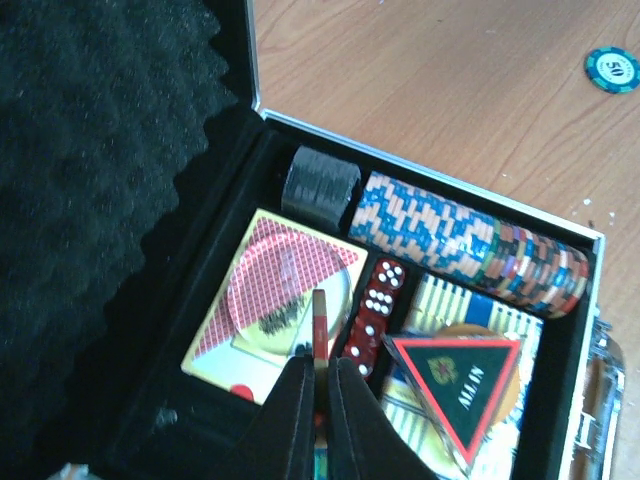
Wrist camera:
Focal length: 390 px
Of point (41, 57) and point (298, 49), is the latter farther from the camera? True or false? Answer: True.
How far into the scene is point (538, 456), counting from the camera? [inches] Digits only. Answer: 7.0
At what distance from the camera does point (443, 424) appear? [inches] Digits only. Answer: 6.8
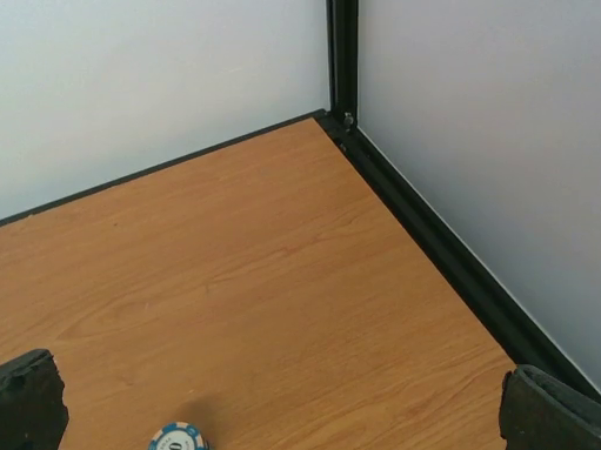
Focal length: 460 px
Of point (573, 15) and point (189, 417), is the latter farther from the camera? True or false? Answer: True.
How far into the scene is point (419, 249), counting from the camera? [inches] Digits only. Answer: 18.0
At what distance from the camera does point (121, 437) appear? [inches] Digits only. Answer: 14.1
